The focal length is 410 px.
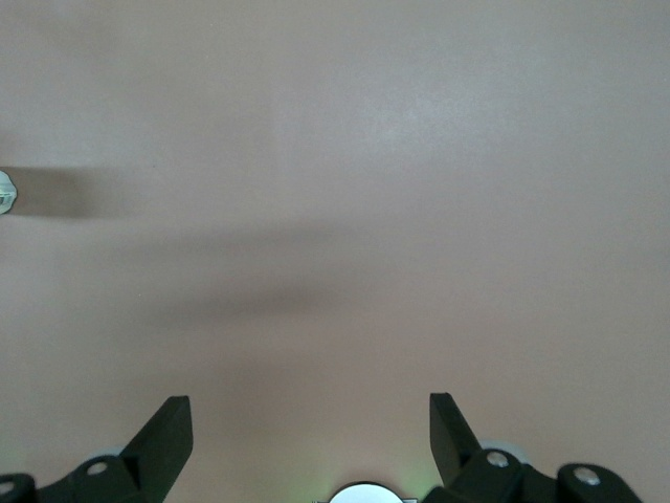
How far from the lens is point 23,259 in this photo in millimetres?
649

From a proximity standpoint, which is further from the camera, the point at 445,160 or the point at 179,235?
the point at 179,235

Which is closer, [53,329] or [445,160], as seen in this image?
[445,160]

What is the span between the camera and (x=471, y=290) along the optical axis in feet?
2.082

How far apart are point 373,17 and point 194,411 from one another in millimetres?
686

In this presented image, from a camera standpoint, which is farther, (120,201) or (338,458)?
(338,458)

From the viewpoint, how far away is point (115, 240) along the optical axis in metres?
0.638

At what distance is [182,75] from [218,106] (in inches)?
2.56

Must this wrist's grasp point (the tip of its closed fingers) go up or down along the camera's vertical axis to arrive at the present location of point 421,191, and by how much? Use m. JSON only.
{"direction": "up", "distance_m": 0.152}

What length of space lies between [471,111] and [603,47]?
7.59 inches

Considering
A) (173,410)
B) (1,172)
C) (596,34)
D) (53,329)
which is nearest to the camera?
(173,410)

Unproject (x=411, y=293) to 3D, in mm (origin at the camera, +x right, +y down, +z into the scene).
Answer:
(117, 64, 639)

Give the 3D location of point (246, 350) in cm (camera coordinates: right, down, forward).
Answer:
(-15.1, 16.2, 67.2)

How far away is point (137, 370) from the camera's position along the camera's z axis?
27.08 inches

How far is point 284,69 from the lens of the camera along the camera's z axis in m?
0.572

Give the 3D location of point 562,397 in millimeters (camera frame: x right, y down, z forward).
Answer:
(375, 241, 670)

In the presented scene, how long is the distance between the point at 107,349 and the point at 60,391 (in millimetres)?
125

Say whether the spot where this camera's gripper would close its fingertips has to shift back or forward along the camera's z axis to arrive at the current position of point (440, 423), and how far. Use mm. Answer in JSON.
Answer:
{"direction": "back", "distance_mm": 29}

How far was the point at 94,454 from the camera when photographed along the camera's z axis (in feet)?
2.389

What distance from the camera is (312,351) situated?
668 mm

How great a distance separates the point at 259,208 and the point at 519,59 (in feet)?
1.401

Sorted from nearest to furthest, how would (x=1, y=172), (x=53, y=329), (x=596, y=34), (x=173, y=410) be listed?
(x=173, y=410) < (x=596, y=34) < (x=1, y=172) < (x=53, y=329)

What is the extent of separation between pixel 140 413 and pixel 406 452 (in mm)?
471

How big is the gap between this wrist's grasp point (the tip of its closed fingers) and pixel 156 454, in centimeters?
6.2

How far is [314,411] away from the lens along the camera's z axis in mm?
693

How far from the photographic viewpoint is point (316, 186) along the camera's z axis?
60.7 cm

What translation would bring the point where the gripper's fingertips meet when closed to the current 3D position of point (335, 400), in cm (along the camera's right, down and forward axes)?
(0.7, 19.1, 52.3)
